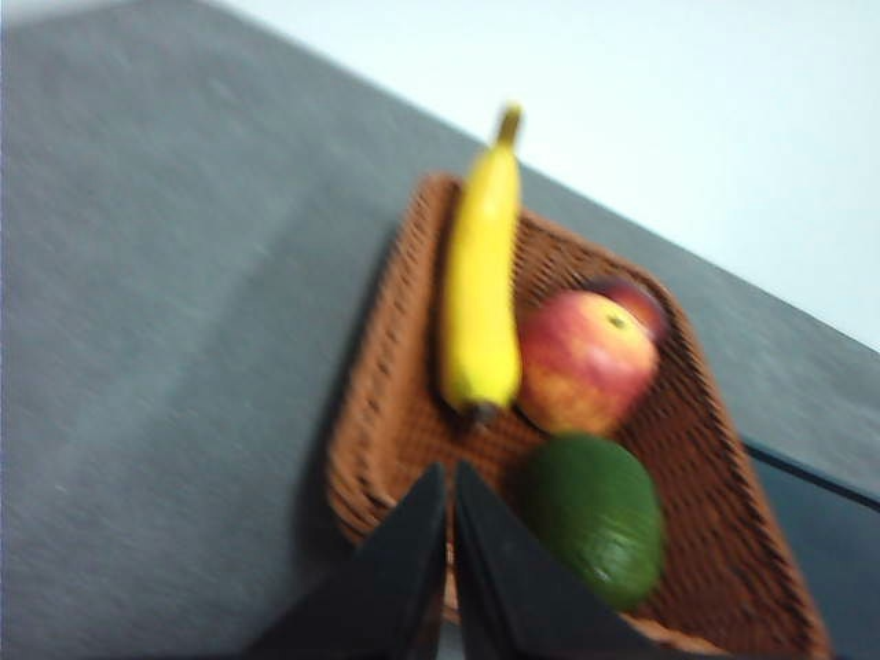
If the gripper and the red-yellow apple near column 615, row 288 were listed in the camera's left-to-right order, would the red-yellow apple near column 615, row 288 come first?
No.
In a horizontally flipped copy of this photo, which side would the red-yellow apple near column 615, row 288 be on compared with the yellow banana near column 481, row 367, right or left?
Left.
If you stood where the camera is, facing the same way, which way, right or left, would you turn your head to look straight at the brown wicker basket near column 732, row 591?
Right.
